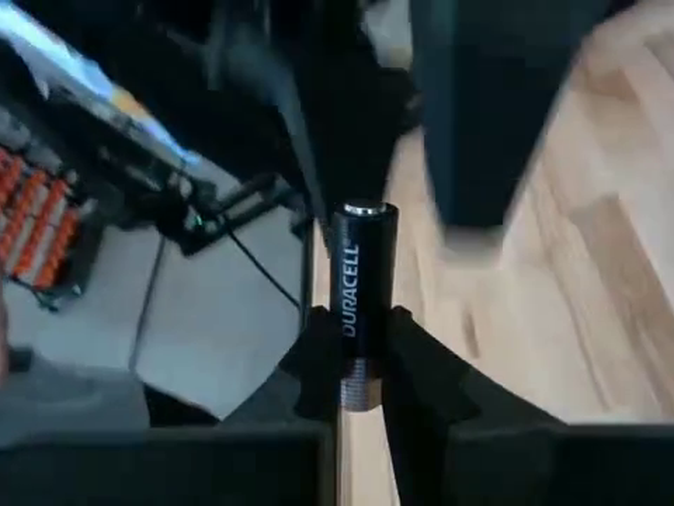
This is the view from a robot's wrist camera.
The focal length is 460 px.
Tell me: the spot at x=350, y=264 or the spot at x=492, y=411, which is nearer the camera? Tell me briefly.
The spot at x=492, y=411, by the look of it.
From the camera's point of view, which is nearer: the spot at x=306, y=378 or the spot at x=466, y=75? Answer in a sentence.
The spot at x=306, y=378 sits closer.
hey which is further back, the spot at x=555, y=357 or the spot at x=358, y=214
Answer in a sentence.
The spot at x=555, y=357 is more distant.
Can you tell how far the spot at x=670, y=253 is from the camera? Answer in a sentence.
Its depth is about 32.4 cm.
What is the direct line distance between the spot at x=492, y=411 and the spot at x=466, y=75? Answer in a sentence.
I'd say 6.5 cm.
